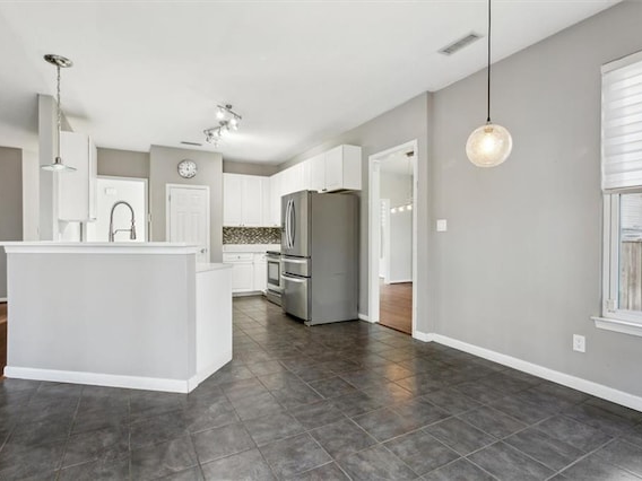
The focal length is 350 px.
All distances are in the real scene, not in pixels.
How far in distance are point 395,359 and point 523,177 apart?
196 centimetres

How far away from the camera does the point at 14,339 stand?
112 inches

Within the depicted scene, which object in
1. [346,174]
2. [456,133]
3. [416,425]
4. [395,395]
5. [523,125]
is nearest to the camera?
[416,425]

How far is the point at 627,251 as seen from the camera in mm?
2417

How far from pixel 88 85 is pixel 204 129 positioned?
167 cm

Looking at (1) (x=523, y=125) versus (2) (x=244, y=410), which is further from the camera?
(1) (x=523, y=125)

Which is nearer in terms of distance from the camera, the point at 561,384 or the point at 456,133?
the point at 561,384

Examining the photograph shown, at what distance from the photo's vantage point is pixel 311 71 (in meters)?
3.40

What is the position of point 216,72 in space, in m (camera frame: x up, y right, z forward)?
(1.62, -1.01, 3.41)

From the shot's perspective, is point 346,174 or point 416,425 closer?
point 416,425

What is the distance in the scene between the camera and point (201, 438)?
1998 mm

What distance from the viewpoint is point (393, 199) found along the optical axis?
8869 mm

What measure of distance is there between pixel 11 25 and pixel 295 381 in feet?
11.4

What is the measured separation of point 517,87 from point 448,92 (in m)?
0.78

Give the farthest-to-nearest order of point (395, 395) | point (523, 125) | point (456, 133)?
point (456, 133) > point (523, 125) > point (395, 395)

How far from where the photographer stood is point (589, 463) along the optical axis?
1.78 meters

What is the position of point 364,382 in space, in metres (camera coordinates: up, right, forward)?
(-1.12, 0.34, 2.77)

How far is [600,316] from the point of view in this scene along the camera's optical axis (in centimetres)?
250

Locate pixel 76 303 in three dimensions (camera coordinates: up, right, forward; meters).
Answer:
(-0.49, -1.92, 2.77)

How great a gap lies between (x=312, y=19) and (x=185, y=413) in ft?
9.45

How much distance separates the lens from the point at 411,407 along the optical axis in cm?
236

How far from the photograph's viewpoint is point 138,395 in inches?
100

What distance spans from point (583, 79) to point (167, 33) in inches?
124
